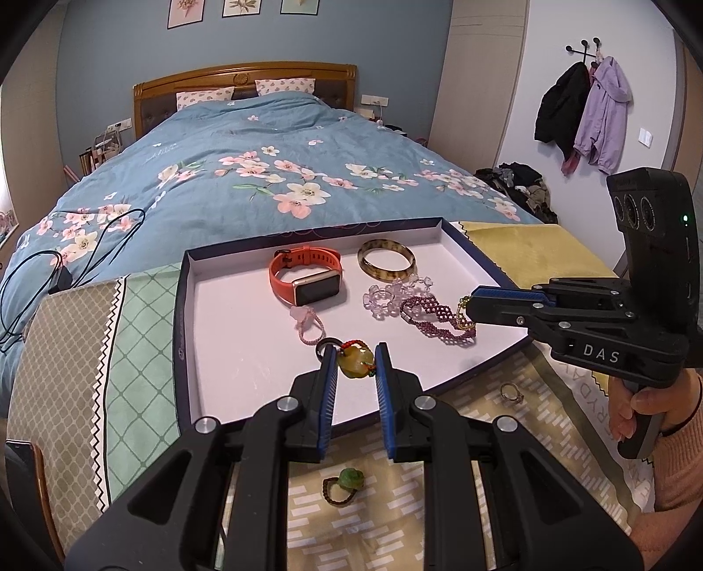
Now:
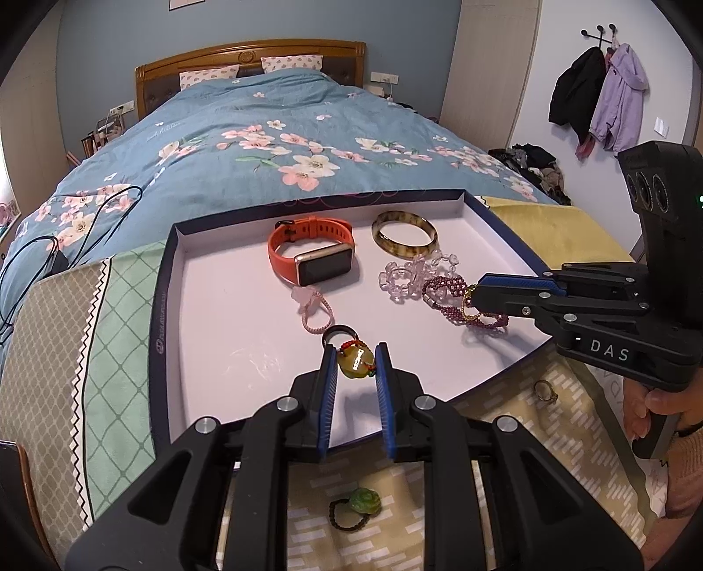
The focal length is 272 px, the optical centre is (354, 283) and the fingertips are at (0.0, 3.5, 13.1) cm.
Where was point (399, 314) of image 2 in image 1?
[380, 328]
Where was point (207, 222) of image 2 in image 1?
[215, 250]
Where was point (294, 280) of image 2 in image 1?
[291, 301]
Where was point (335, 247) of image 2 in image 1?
[325, 273]
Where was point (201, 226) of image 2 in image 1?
[210, 253]
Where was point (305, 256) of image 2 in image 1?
[300, 281]
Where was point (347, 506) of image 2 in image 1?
[337, 483]
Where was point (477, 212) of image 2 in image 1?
[453, 238]
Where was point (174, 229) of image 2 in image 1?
[186, 255]
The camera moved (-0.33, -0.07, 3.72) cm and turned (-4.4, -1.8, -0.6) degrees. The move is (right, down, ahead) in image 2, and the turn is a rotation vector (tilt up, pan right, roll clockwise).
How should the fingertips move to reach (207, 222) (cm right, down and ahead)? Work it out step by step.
Same point in image 1: (215, 250)
Lens distortion: too large to triangulate
Depth by eye ~ 19.5 cm
Right of the camera ~ -12.0 cm
Down from the camera ~ -4.9 cm
Offset = (right, down, depth) - fingertips = (-12.0, -4.9, 19.5) - (0.0, 3.5, 13.1) = (-12.0, -8.4, 6.4) cm
If I closed now, would that point be between the fingertips? no
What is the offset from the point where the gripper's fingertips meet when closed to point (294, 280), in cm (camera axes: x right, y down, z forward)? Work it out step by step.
Same point in image 1: (291, 301)
Lens distortion: small
Corrected for the turn = (291, 301) rotated by (4.4, 1.8, 0.6) degrees = (300, 279)
Parallax in x = 300 - 294 = 6 px, too small to triangulate
Depth by eye ~ 18.4 cm
Right of the camera = (x - centre x) * depth / focal length = (294 - 354) * 18.4 / 272 = -4.1 cm
Down from the camera = (y - centre y) * depth / focal length = (280 - 283) * 18.4 / 272 = -0.2 cm
Offset = (right, down, depth) - fingertips = (-4.1, -0.2, 18.4) - (0.0, 3.5, 13.1) = (-4.1, -3.7, 5.3) cm
If I closed now, would that point be between the fingertips? no
